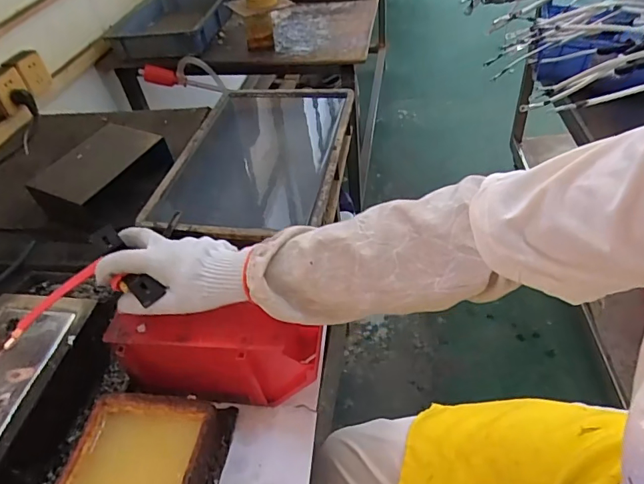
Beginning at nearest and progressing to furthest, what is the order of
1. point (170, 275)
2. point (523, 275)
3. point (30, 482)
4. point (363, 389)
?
point (523, 275)
point (170, 275)
point (30, 482)
point (363, 389)

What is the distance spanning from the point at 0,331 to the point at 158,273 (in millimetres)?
268

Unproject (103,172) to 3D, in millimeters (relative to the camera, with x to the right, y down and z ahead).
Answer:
(-393, -127, 830)

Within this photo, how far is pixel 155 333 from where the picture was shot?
1.677 feet

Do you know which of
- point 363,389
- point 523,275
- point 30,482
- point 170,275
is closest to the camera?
point 523,275

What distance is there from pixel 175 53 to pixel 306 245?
1.264 metres

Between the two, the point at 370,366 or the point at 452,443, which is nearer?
the point at 452,443

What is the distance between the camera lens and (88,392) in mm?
576

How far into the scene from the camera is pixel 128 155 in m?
0.856

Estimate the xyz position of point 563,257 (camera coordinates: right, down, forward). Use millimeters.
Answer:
(165, 10, 308)

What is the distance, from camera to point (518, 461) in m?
0.471

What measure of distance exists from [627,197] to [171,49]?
57.69 inches

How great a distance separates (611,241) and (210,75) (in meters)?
1.335

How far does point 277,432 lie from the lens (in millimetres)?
524

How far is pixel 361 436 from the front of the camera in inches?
23.71

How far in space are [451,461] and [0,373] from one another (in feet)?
1.715

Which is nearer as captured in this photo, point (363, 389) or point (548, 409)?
point (548, 409)

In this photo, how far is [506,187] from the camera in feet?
1.065

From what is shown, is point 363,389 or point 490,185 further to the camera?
point 363,389

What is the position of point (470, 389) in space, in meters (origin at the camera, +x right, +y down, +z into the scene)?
(0.459, 0.450, 1.415)

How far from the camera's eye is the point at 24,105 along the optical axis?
1.122m

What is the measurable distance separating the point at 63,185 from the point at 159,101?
0.825 metres

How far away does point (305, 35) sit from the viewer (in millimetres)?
1431
